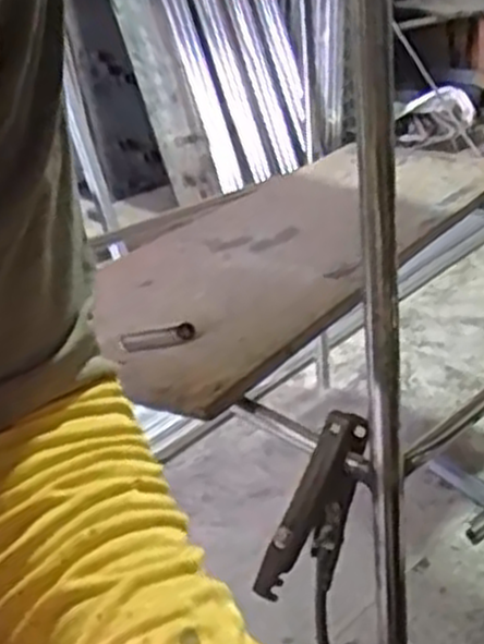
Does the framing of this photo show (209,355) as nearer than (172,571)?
No

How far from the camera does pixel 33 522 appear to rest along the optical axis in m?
0.332

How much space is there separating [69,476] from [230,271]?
668 millimetres

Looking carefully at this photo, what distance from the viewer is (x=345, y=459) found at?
0.695 meters

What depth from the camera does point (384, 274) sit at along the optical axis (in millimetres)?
594

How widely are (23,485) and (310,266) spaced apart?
2.243 ft

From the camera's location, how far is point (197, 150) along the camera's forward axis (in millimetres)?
2650

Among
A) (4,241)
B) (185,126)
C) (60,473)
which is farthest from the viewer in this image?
(185,126)

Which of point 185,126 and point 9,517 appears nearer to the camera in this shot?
point 9,517

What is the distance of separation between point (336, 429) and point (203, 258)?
1.290 ft

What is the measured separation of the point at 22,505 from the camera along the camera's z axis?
337 millimetres

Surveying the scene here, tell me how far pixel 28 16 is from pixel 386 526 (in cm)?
51.9

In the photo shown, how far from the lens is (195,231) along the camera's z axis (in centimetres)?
109.0

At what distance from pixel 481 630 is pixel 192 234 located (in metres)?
0.604

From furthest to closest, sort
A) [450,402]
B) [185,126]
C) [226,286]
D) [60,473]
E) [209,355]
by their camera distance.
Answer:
[185,126] > [450,402] > [226,286] > [209,355] > [60,473]

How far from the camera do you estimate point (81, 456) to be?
353mm

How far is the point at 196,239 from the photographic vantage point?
106.8 centimetres

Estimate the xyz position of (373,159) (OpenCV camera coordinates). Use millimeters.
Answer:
(87, -108, 567)

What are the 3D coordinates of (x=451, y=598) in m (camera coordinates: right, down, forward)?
(0.277, 0.364, 1.130)

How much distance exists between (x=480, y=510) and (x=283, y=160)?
1.587 meters

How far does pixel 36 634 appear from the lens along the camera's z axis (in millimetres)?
312

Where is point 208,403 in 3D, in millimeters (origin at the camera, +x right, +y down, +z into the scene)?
(-26, 68, 739)

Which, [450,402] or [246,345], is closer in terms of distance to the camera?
[246,345]
